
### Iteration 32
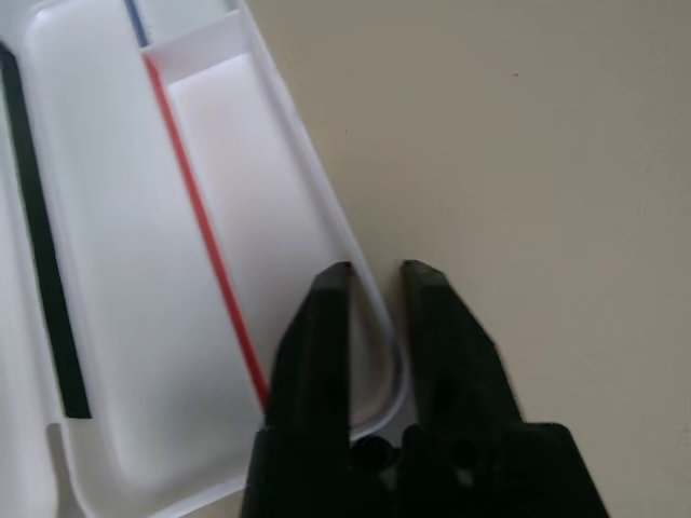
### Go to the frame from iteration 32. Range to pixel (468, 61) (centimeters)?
13.8 cm.


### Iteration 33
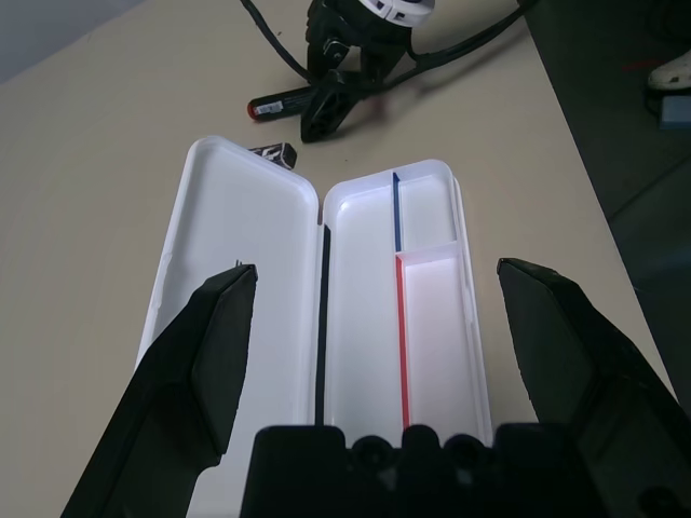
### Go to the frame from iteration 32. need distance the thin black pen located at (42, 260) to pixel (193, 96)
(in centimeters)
6.9 cm.


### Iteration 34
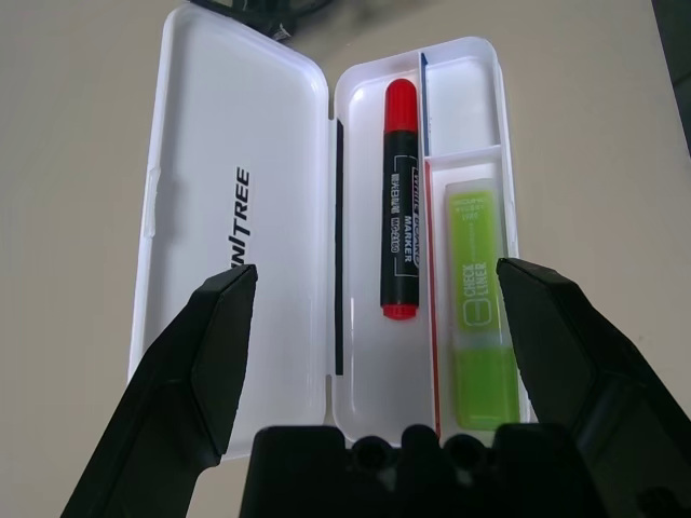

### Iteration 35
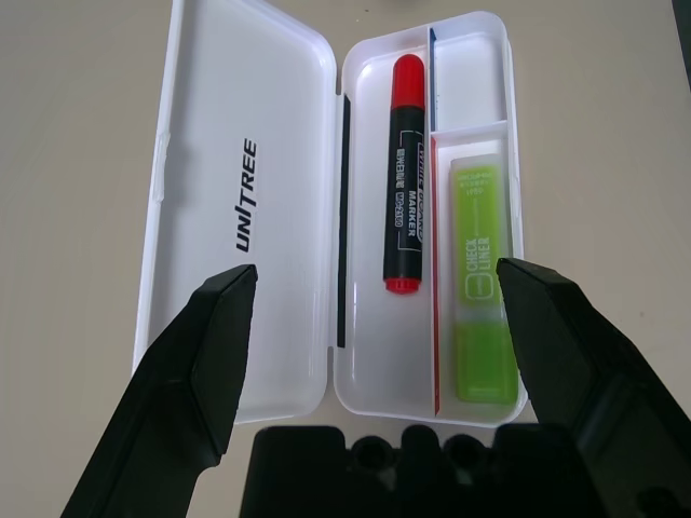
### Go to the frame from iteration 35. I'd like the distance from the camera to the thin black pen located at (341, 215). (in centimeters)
22.2 cm.

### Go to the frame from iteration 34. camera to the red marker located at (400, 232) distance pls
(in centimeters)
20.2 cm.

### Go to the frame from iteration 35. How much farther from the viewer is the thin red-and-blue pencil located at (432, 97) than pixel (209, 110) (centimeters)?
3.2 cm.

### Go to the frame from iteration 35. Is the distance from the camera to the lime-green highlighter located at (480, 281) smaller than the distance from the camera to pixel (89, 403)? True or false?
True.

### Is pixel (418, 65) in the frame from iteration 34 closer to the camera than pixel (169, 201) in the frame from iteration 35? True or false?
False.

